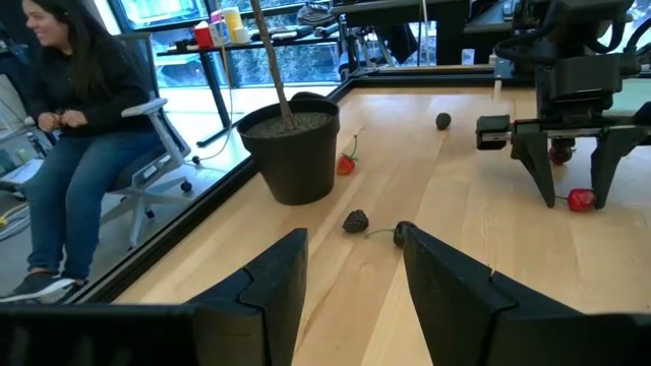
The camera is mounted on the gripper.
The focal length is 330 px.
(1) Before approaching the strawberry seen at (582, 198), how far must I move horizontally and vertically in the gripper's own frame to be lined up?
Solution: 233 millimeters right, 63 millimeters down
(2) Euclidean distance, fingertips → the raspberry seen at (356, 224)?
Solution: Roughly 222 millimeters
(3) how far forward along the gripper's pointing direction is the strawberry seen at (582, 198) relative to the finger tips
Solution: Roughly 195 millimeters
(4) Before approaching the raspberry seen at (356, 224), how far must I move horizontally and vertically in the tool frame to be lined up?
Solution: 17 millimeters right, 93 millimeters down
